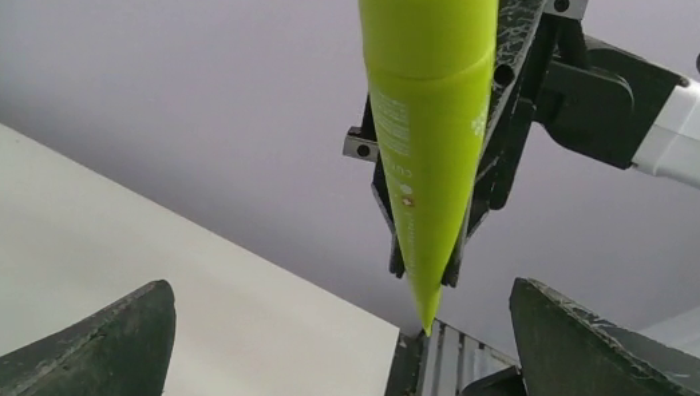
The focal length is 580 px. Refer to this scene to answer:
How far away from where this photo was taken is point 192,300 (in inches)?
24.04

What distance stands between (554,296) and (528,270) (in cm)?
64.2

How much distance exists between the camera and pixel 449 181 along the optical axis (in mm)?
148

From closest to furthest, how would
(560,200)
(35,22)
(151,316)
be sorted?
(151,316)
(560,200)
(35,22)

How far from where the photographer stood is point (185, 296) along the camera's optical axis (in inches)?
24.04

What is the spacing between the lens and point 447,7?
10.7cm

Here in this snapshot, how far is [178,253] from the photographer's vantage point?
2.207ft

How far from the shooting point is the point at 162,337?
0.14 m

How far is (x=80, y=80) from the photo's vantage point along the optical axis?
769 millimetres

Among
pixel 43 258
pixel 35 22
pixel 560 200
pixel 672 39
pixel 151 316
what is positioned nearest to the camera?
pixel 151 316

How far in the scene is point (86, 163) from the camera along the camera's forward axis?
2.640ft

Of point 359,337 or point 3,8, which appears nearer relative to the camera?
point 359,337

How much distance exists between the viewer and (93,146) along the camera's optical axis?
79.5 cm

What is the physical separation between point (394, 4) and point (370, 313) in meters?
0.65

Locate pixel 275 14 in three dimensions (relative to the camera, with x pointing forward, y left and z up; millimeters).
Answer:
(697, 90, 219)

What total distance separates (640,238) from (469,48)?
0.68m

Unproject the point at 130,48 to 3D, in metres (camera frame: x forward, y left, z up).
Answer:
(0.743, 0.281, 0.190)

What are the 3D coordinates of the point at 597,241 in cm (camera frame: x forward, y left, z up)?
(70.9, -30.6, -5.5)

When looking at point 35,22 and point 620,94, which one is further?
point 35,22

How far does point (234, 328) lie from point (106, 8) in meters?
0.44

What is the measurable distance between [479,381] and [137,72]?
570 millimetres

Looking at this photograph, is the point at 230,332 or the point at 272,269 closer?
the point at 230,332

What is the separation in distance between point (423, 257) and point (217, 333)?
0.45m
